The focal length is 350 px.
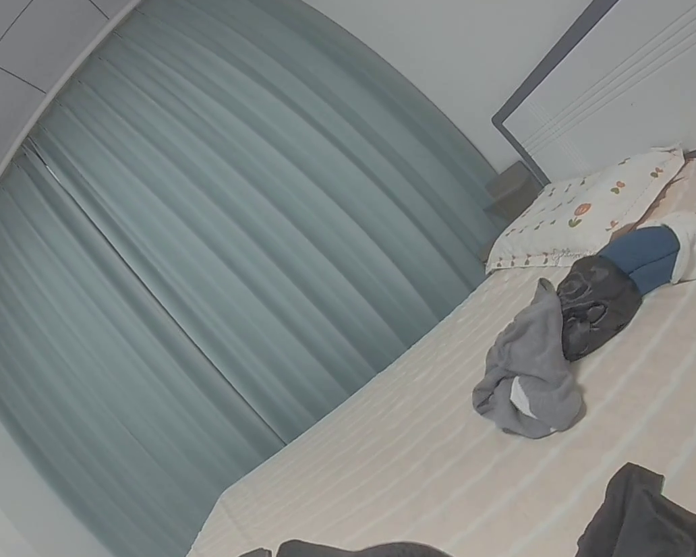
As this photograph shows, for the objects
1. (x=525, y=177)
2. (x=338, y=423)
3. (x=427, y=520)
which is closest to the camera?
(x=427, y=520)

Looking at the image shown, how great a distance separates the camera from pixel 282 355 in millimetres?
1663

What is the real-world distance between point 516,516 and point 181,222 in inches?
70.62

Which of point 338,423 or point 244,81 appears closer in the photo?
point 338,423

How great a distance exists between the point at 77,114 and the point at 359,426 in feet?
7.657

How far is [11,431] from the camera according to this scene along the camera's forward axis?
1.558 meters

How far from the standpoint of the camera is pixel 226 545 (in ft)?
2.507

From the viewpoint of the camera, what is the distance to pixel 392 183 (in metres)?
1.727

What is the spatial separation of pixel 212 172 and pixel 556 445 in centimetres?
177.2

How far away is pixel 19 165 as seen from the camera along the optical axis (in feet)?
5.514

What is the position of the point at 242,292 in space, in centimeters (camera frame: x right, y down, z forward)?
(-51.3, 5.7, 167.3)

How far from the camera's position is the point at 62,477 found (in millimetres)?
1568

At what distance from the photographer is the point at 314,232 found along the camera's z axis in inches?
66.94

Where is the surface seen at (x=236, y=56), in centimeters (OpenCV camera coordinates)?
(-53.0, -122.9, 174.2)

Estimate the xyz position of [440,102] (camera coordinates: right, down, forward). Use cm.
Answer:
(46.4, -86.2, 170.3)

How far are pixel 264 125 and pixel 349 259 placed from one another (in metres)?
0.796

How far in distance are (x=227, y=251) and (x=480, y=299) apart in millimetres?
1160

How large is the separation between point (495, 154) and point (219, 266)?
142.9 cm

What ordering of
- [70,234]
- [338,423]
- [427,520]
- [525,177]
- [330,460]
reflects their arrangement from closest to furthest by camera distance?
[427,520]
[330,460]
[338,423]
[525,177]
[70,234]

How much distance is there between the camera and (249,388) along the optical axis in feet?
5.403

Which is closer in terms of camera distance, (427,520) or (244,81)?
(427,520)

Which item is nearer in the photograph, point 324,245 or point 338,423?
point 338,423

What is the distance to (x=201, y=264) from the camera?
167.3 centimetres
